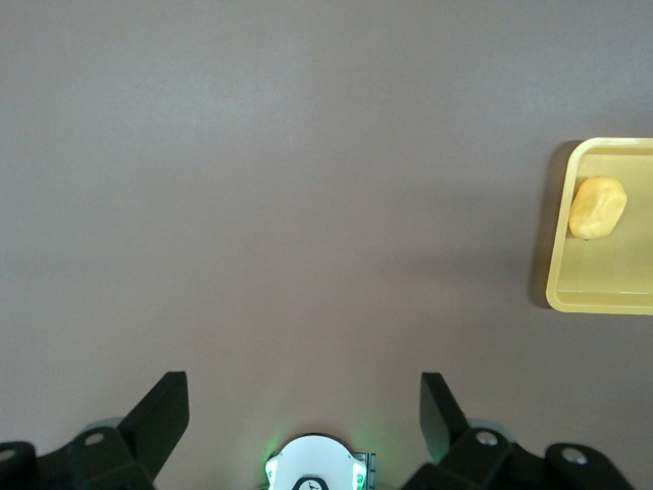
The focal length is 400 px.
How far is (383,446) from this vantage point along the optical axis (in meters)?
0.690

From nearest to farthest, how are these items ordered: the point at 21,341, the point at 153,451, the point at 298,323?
1. the point at 153,451
2. the point at 298,323
3. the point at 21,341

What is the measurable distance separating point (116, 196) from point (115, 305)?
7.23 inches

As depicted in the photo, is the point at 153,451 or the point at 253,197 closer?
the point at 153,451

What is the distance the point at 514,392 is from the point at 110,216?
70.7 cm

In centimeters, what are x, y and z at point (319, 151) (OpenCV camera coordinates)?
(-1.4, -14.1, 56.9)

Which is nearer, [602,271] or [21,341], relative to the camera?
[602,271]

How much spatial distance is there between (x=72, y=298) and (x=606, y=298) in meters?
0.853

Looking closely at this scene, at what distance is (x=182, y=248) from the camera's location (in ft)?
2.033

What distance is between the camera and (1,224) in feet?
2.063

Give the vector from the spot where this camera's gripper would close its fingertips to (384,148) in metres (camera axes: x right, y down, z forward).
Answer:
(0.088, -0.206, 0.399)

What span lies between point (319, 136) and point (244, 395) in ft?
1.480

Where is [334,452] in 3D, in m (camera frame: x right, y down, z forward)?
(0.008, 0.349, 0.675)

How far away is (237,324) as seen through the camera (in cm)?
64.8

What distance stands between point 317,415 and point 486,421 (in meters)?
0.286

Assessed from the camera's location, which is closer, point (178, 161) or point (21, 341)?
point (178, 161)

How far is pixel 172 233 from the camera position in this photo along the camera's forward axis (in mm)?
614

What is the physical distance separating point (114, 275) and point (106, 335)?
0.373 feet

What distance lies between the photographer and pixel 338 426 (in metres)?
0.686

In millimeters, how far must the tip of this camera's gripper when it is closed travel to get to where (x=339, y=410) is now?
557

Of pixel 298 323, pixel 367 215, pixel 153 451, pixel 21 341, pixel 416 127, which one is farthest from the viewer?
pixel 21 341

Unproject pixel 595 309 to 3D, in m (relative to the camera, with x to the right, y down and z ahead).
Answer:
(0.400, 0.091, 0.589)

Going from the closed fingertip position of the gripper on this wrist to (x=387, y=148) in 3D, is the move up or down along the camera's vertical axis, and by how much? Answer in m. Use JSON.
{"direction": "up", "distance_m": 0.206}

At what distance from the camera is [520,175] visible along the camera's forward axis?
560 mm

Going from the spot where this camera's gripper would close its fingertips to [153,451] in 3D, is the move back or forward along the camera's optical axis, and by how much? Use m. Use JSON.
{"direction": "back", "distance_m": 0.041}

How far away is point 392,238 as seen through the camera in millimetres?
595

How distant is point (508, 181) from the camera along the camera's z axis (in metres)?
0.563
